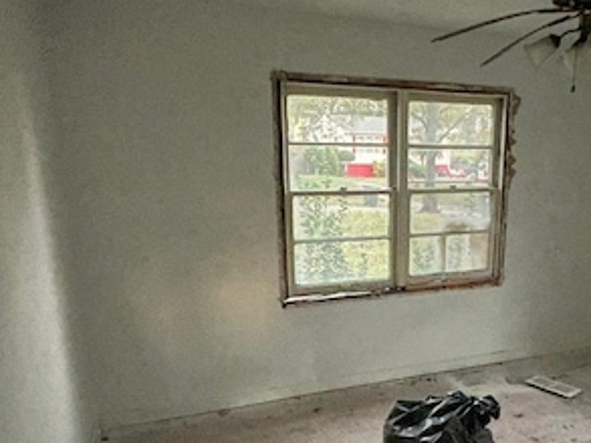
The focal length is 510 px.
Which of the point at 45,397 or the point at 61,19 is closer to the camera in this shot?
the point at 45,397

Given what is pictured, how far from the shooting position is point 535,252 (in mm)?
3719

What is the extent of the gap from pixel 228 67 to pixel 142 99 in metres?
0.50

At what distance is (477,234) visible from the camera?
143 inches

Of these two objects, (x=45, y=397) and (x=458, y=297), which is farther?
(x=458, y=297)

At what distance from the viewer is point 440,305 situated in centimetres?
355

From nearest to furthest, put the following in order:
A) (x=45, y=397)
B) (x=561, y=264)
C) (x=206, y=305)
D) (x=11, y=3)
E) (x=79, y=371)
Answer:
1. (x=45, y=397)
2. (x=11, y=3)
3. (x=79, y=371)
4. (x=206, y=305)
5. (x=561, y=264)

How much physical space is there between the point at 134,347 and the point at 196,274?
21.8 inches

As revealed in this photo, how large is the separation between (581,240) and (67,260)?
3602 mm

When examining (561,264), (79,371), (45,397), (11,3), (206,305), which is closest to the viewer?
(45,397)

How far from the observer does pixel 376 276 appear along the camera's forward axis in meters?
3.44

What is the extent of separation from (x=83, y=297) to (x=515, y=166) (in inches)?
116

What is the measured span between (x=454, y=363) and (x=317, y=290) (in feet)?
4.09

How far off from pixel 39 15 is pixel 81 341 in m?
1.61

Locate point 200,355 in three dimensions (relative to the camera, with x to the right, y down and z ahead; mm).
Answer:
(-564, 849, 3135)

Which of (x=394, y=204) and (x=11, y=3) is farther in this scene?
(x=394, y=204)

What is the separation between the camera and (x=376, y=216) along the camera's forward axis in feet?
11.1

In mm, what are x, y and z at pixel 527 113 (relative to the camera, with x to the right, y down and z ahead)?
(1683, -751, 3593)

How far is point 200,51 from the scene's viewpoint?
3.00 m

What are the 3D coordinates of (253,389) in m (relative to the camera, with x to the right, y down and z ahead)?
(-0.26, 1.11, 3.24)

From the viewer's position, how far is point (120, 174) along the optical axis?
9.66ft

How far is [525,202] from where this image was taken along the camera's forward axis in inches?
143

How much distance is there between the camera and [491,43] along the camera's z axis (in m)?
3.49
